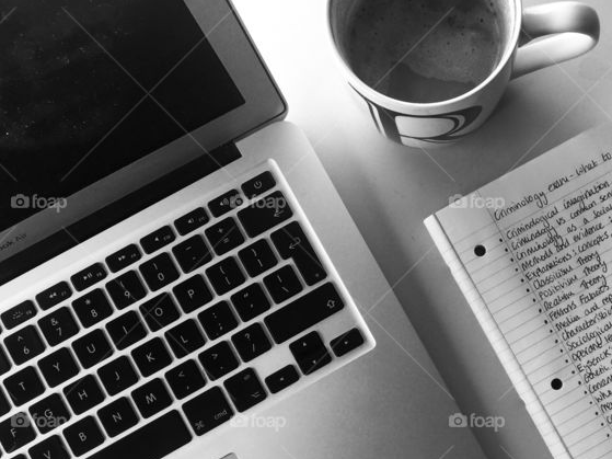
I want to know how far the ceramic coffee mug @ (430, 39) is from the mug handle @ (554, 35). 6.2 cm
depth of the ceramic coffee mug 50.7 cm
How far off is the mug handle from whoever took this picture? 48.6 cm
